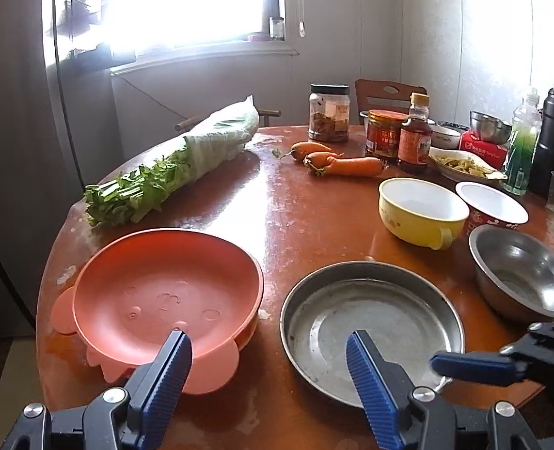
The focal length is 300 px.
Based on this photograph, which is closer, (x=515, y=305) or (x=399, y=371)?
(x=399, y=371)

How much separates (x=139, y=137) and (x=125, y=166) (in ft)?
2.904

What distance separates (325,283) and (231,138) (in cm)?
35.2

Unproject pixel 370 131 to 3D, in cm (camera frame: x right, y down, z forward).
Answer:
(19.2, -19.7, 57.5)

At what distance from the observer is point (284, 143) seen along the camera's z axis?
0.673 m

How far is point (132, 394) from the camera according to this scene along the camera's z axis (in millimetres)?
70

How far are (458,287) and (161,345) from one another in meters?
0.274

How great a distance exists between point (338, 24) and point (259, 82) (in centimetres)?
53.5

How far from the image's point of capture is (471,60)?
96.3cm

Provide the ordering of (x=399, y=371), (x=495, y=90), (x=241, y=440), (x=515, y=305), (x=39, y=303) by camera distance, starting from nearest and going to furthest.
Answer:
(x=399, y=371), (x=241, y=440), (x=515, y=305), (x=39, y=303), (x=495, y=90)

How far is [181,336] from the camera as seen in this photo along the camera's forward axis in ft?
0.352

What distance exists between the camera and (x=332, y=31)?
1.295m

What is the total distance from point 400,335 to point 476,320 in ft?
0.286

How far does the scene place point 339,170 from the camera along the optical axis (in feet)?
1.582

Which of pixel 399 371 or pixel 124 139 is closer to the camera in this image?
pixel 399 371

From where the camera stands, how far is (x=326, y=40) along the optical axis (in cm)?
131.7

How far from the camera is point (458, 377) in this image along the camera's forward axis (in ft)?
0.435

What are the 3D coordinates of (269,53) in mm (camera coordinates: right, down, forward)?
(-34, -859, 1302)

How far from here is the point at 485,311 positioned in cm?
22.3

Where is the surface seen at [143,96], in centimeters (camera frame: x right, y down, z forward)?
(-63.3, -63.5, 123.8)

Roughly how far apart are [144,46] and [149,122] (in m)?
0.404

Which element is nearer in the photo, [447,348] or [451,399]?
[451,399]

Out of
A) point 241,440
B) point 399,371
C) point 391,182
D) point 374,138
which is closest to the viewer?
point 399,371
